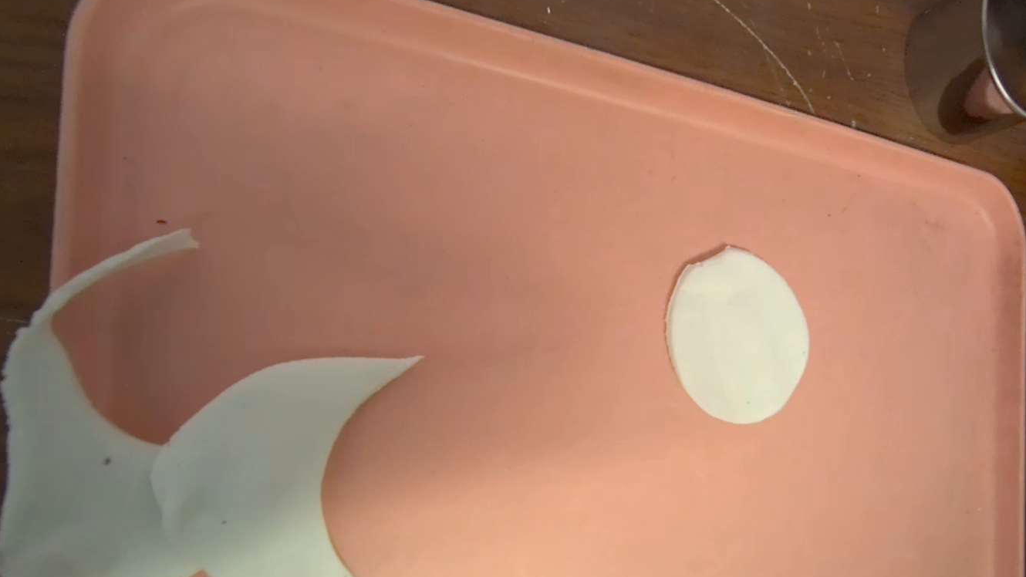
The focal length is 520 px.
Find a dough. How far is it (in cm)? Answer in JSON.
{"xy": [733, 325], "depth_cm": 21.1}
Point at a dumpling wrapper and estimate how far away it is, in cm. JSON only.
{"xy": [239, 469], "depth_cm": 14.0}
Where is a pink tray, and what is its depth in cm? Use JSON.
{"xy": [445, 186], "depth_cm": 17.0}
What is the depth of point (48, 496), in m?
0.119
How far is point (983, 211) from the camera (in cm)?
27.5
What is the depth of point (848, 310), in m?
0.238
